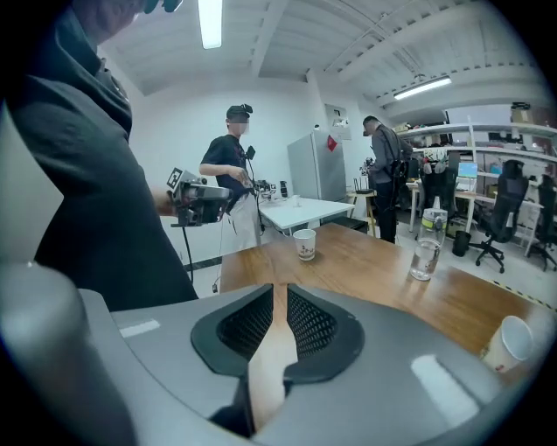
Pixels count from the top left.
Question: Range to point (337, 225) in feet? Roughly is fine. Tell me briefly.
Answer: 2 feet.

Question: Work out how far point (177, 132) is from point (326, 132). Report lengths in feet. Roughly is fine. Tell me briefly.
Answer: Looks like 6 feet.

Question: Need depth of point (167, 147) from the camera. Report lengths in feet. Roughly is fine. Tell me briefly.
Answer: Its depth is about 4 feet.

